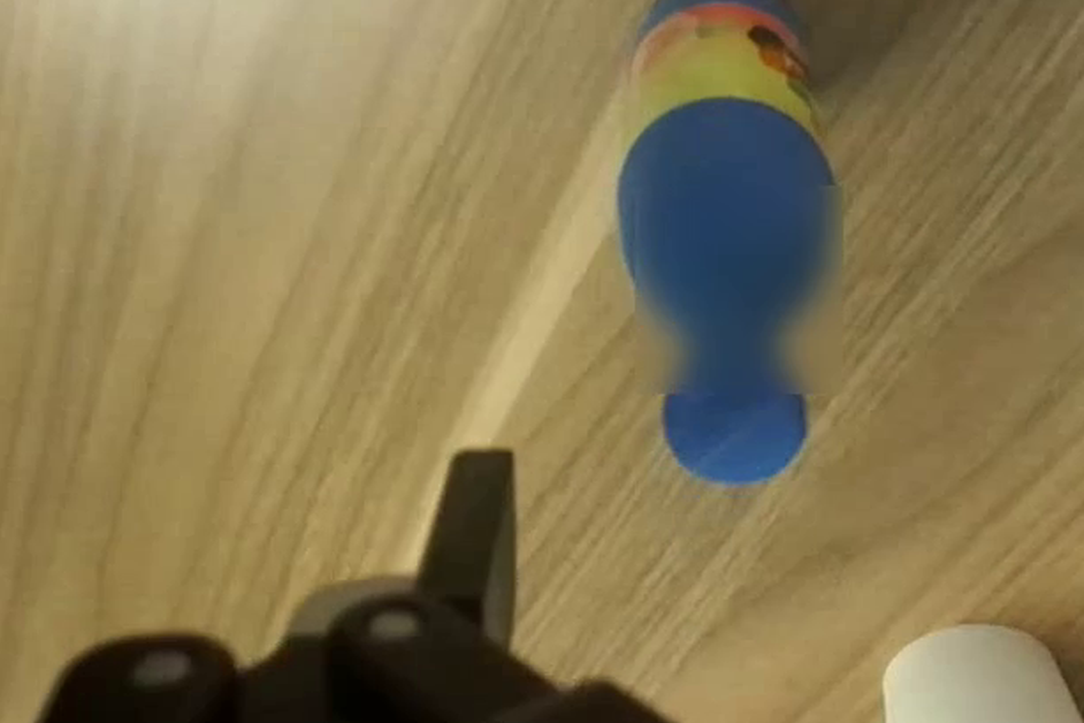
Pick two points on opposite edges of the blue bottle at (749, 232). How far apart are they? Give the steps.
Actual size ≈ 3.2 cm
Opposite edges: (616, 232), (839, 232)
Size in pixels = 839 - 616 = 223 px
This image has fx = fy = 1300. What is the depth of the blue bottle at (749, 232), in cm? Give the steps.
Distance = focal length × actual size / size in pixels = 1300 × 3.2 / 223 = 18.7 cm
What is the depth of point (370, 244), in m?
0.271
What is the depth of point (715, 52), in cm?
20.6
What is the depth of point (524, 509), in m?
0.314
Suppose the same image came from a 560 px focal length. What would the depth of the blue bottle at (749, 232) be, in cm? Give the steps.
Distance = focal length × actual size / size in pixels = 560 × 3.2 / 223 = 8.0 cm
